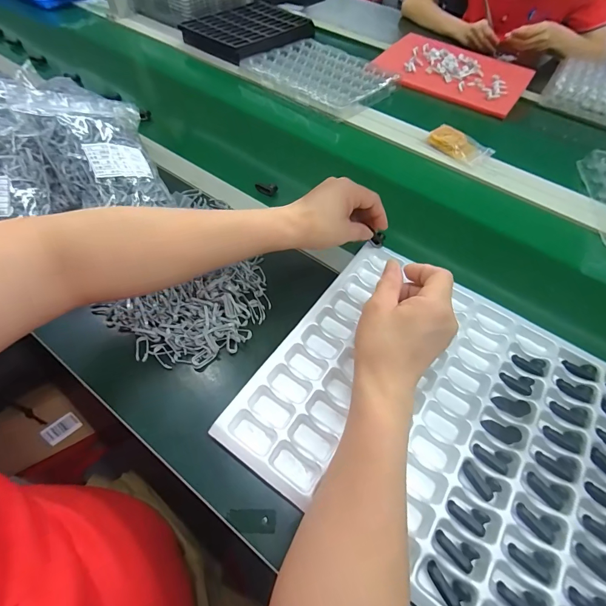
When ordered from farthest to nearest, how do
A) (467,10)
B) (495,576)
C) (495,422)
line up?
1. (467,10)
2. (495,422)
3. (495,576)

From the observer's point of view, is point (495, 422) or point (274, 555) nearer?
point (274, 555)

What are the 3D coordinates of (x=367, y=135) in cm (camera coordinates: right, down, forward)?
(12.9, -33.3, 67.5)

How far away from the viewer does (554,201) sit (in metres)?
0.584

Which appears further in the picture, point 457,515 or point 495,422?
point 495,422

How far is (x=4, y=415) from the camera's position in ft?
1.713

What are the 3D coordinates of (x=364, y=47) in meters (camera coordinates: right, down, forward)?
(0.161, -0.664, 0.880)

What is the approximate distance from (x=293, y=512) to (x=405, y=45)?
1052mm

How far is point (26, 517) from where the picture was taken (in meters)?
0.261

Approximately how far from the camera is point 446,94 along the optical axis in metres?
0.770

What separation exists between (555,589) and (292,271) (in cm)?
48.2

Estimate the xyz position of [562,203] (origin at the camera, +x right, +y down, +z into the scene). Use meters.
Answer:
(0.443, -0.170, 0.578)

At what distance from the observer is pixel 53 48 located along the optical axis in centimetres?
106.5

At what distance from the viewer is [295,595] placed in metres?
0.256

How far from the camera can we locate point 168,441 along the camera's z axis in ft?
1.167

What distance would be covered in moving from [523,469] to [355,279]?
0.269 m

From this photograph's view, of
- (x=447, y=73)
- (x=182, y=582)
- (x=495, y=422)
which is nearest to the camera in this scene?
(x=495, y=422)

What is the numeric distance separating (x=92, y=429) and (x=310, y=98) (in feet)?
2.410

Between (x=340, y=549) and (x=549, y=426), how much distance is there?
0.255 meters

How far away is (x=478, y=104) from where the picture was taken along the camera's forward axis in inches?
29.28

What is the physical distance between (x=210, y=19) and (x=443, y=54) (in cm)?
59.2

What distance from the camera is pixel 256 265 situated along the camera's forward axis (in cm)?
47.0

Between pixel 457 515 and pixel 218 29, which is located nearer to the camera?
pixel 457 515
